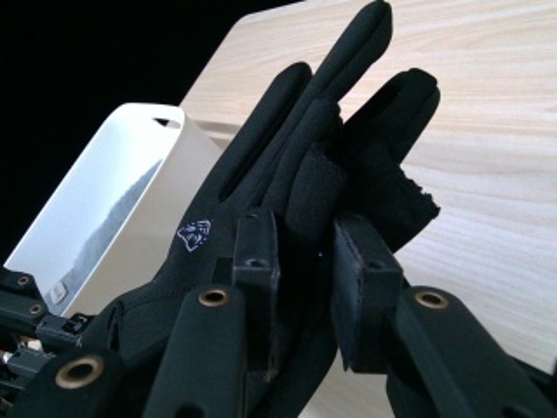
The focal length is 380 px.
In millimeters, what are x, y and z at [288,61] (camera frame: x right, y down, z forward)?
(12, -185, 476)

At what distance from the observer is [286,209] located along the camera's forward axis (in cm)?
9.9

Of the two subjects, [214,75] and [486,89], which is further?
[214,75]

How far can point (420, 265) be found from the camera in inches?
10.04

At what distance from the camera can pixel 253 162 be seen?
12.8 centimetres

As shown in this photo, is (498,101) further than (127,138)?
No

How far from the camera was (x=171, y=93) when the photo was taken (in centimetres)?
109.5

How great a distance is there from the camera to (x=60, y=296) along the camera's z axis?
45.2 centimetres

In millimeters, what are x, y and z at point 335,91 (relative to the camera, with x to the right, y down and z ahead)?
(15, -32, 104)

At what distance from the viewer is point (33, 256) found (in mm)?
443

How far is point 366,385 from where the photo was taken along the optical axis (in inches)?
9.33

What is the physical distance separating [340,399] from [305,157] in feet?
0.660

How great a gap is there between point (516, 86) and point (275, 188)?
25.8 cm

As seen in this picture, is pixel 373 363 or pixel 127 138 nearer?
pixel 373 363

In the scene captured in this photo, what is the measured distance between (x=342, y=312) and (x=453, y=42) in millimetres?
330

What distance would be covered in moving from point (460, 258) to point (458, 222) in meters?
0.026

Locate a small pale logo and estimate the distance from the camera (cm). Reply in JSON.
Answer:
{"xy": [192, 234], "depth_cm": 13.0}

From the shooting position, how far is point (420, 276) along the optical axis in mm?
251
